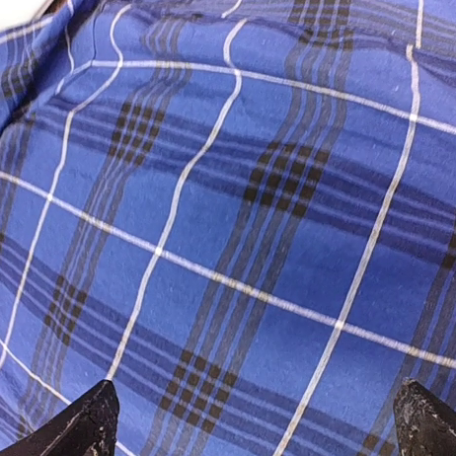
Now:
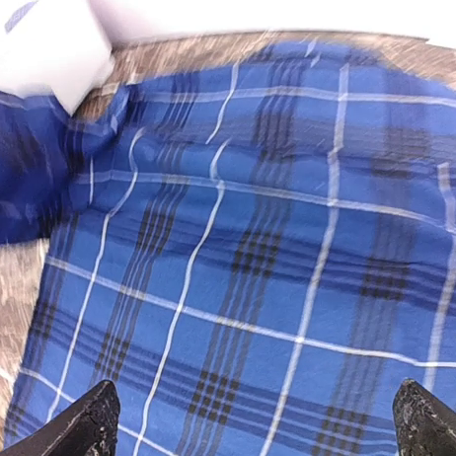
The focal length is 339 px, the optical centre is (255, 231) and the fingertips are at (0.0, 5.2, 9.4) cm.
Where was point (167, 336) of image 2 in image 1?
[138, 291]
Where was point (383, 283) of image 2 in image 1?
out of view
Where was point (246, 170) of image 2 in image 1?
[280, 52]
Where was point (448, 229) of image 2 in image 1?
out of view
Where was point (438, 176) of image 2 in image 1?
out of view
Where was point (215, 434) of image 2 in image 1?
[196, 443]
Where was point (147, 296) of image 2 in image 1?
[115, 228]
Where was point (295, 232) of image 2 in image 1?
[352, 150]
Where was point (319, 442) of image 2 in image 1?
out of view
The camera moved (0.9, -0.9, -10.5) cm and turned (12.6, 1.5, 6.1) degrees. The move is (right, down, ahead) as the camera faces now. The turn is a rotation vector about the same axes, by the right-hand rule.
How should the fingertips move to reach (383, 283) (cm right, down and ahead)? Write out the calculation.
In image 1: out of view, so can't triangulate
Depth by eye ≈ 24.6 cm
Right of the camera ≈ 9.8 cm
Down from the camera ≈ 4.0 cm
Offset = (right, down, depth) - fingertips = (9.8, 4.0, 24.6) - (0.0, 5.2, 9.4) = (9.8, -1.2, 15.2) cm
Between the fingers? no
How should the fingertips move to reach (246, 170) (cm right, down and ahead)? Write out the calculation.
In image 1: (280, 52)
Lens distortion: too large to triangulate
Depth by eye ≈ 30.2 cm
Right of the camera = (x - centre x) · depth / focal length = (246 - 255) · 30.2 / 339 = -0.8 cm
Down from the camera = (y - centre y) · depth / focal length = (170 - 231) · 30.2 / 339 = -5.4 cm
Offset = (right, down, depth) - fingertips = (-0.8, -5.4, 30.2) - (0.0, 5.2, 9.4) = (-0.8, -10.6, 20.8) cm
Between the fingers? no
